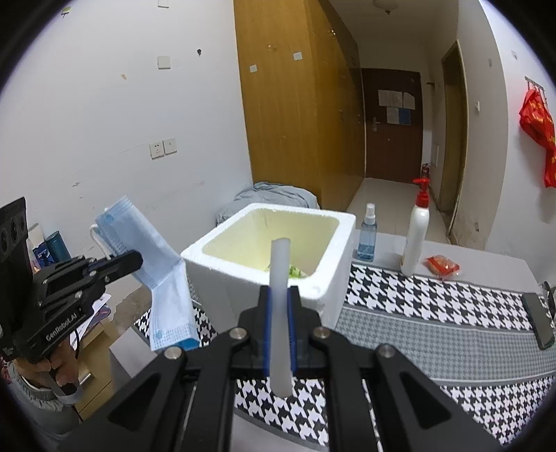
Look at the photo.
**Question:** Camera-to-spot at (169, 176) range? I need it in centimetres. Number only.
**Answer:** 104.0

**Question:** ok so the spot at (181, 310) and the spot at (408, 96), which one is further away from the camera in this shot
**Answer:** spot at (408, 96)

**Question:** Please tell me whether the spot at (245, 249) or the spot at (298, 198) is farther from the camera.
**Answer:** spot at (298, 198)

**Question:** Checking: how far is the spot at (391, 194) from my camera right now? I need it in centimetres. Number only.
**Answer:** 280.3

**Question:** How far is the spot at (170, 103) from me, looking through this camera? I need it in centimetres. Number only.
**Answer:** 90.2

